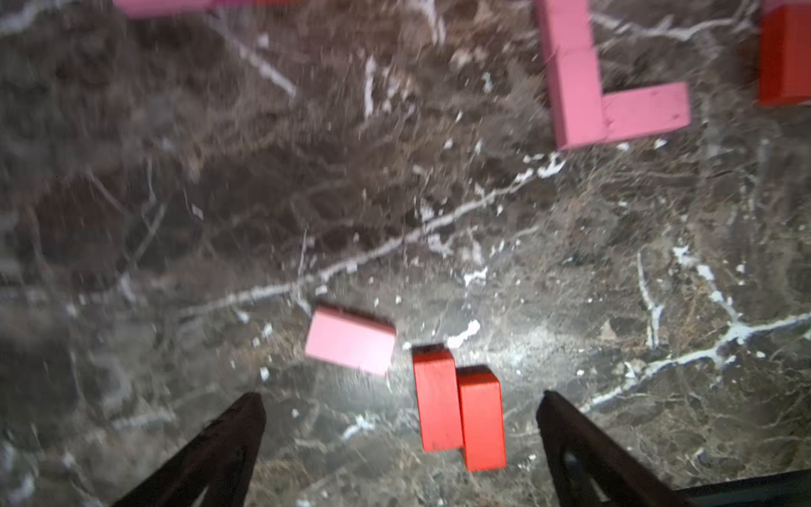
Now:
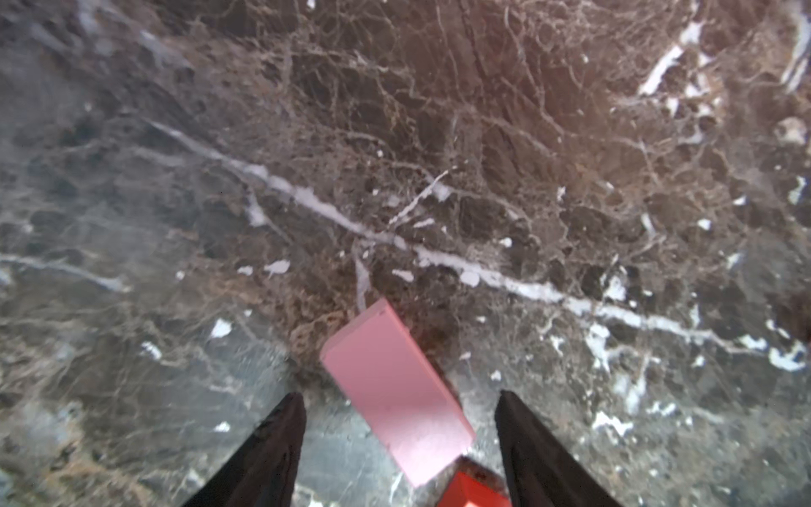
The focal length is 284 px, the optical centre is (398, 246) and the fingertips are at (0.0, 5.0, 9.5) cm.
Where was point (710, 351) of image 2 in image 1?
[501, 200]
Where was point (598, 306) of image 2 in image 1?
[423, 227]
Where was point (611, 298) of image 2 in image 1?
[427, 218]
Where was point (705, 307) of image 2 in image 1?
[482, 181]
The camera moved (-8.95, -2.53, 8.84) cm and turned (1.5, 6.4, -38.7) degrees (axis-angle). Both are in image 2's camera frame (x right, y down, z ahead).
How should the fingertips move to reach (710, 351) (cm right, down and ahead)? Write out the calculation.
In image 1: (501, 200)
Lens distortion: small
Without the rotation = (501, 200) rotated by (-1.5, -6.4, 38.7) degrees = (472, 270)
Parallax in x = 472 − 710 = -238 px
Pixels from centre = 472 − 398 = 74 px
Depth = (focal length × move right − pixels from centre × move ahead) / parallax = (284 × (-8.95) − 74 × 8.84) / (-238) = (-2541.8 − 654.16) / (-238) = -3195.96 / (-238) = 13.4 cm
Right of the camera ≈ 14.8 cm
Down from the camera ≈ 4.7 cm
Offset = (right, down, depth) − fingertips = (14.8, 4.7, 13.4) − (0.0, 5.0, 9.5) = (14.8, -0.3, 3.9) cm
Is that point where the fingertips would close? no
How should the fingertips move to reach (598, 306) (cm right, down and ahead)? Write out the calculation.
In image 1: (423, 227)
Lens distortion: small
Without the rotation = (423, 227) rotated by (-1.5, -6.4, 38.7) degrees = (397, 243)
Parallax in x = 397 − 598 = -201 px
Pixels from centre = 397 − 398 = -1 px
Depth = (focal length × move right − pixels from centre × move ahead) / parallax = (284 × (-8.95) − (-1) × 8.84) / (-201) = (-2541.8 − (-8.84)) / (-201) = -2532.96 / (-201) = 12.6 cm
Right of the camera ≈ 8.9 cm
Down from the camera ≈ 2.5 cm
Offset = (right, down, depth) − fingertips = (8.9, 2.5, 12.6) − (0.0, 5.0, 9.5) = (8.9, -2.5, 3.1) cm
Is that point where the fingertips would close? no
